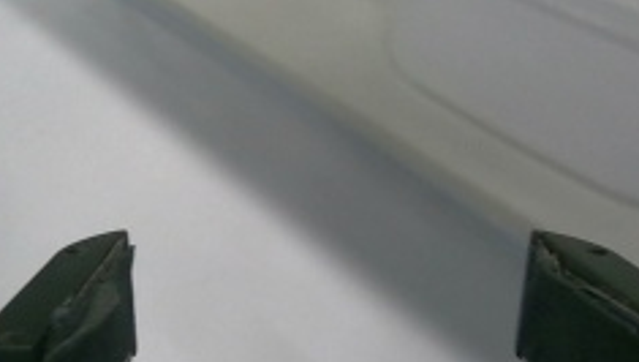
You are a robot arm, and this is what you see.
The surface at (12,325) appears at a camera distance of three inches.
In the real scene, the surface at (107,137) and the surface at (91,96) are separated by one inch, point to point.
In this image, the depth of the surface at (107,137) is roughly nine inches.
Comparing how far the surface at (63,170) and the surface at (267,327) are from the camera, the farther is the surface at (63,170).
